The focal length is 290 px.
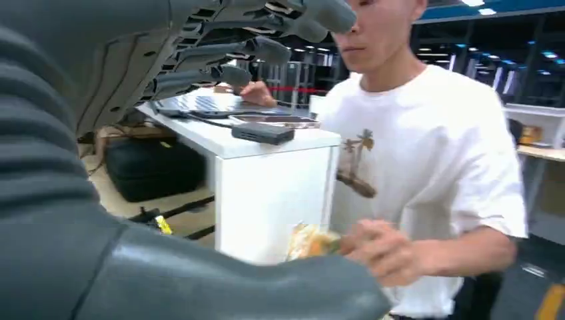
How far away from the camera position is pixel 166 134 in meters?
0.94

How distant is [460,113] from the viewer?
1.719 ft

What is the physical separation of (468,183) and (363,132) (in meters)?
0.22

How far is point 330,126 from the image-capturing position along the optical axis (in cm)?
65.9

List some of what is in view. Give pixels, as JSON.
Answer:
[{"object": "white counter", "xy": [280, 180]}, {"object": "card", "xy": [310, 241]}]

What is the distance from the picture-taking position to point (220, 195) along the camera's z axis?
34.4 cm

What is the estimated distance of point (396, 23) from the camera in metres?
0.50

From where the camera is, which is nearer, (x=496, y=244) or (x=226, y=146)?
(x=226, y=146)

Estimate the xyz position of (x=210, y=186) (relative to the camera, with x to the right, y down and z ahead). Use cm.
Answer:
(-21.7, 5.9, 79.3)

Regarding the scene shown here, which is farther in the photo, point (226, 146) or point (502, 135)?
point (502, 135)

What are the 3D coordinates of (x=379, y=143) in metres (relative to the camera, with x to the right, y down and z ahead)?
(0.184, -0.045, 0.588)

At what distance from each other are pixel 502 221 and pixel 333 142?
32.7cm

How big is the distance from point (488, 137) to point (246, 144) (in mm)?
438

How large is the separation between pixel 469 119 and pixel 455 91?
0.204 feet

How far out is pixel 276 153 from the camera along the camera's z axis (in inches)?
15.06

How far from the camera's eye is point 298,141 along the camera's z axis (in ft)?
1.32

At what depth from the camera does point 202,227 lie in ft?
1.95
